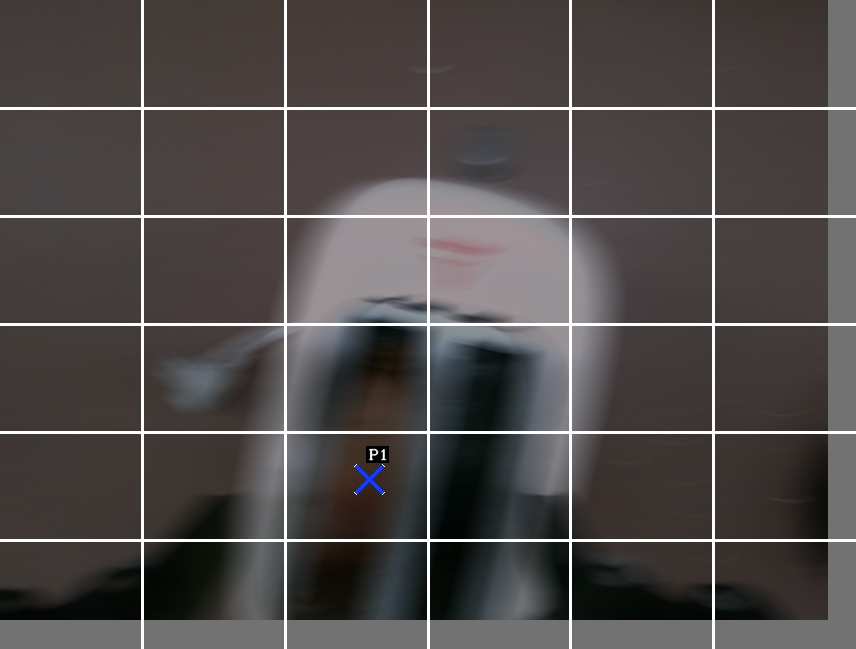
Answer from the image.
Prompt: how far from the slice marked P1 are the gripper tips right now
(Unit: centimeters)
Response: Distance is 3.7 cm.

